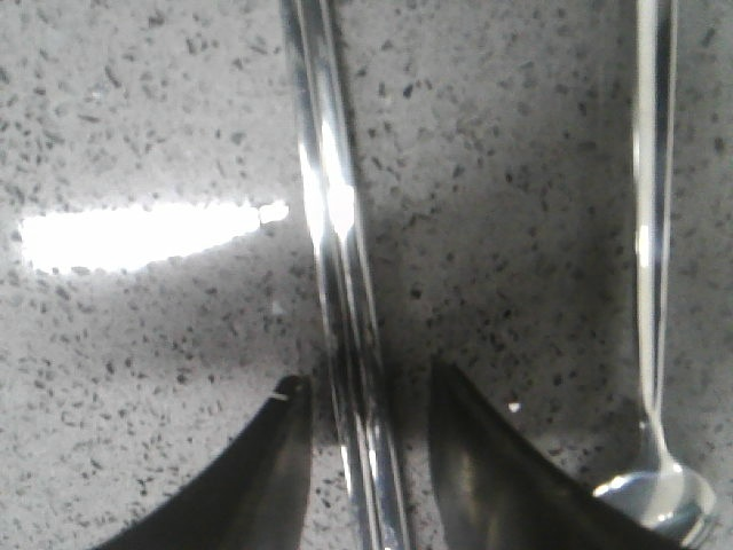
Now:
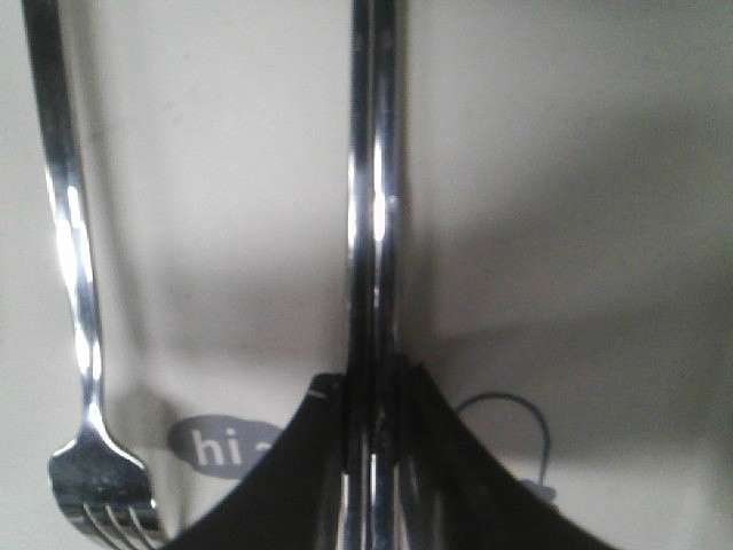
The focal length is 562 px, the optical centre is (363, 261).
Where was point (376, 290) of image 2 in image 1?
moved
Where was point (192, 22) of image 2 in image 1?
out of view
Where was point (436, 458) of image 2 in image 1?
on the gripper
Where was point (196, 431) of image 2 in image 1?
out of view
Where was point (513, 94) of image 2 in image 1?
out of view
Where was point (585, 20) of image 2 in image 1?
out of view
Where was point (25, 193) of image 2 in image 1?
out of view
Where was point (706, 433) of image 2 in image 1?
out of view
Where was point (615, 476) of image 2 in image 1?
out of view
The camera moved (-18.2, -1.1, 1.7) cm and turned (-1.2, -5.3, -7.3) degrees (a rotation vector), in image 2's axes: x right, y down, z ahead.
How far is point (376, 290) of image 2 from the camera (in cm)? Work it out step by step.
In image 1: it moved, so can't triangulate
Depth by eye ≈ 11.7 cm
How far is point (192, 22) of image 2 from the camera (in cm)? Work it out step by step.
In image 1: out of view, so can't triangulate
Depth by eye ≈ 10.7 cm
